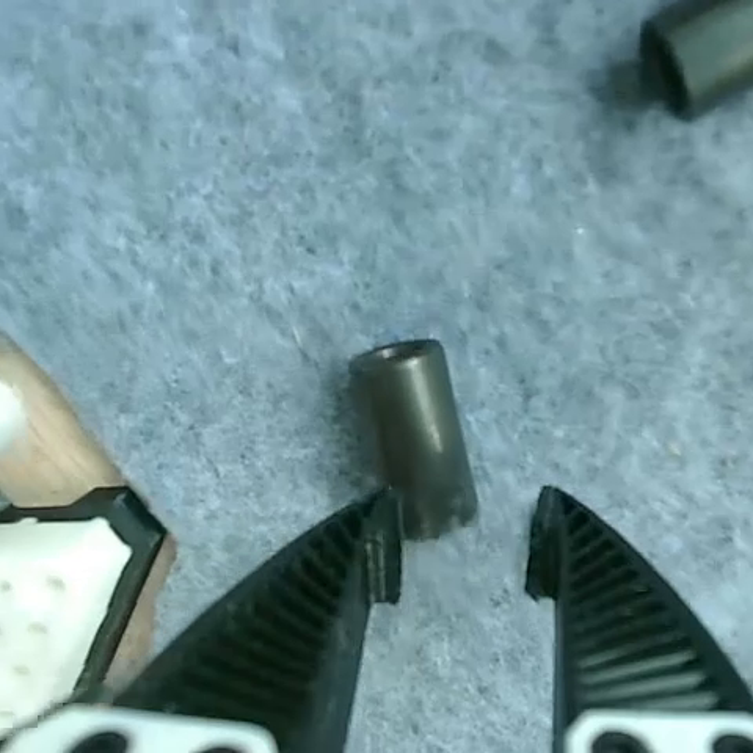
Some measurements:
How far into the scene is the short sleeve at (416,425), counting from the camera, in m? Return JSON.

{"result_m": 0.125}

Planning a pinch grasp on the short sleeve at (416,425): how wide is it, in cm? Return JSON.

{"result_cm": 1.6}

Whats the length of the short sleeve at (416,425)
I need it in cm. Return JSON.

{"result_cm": 3.6}

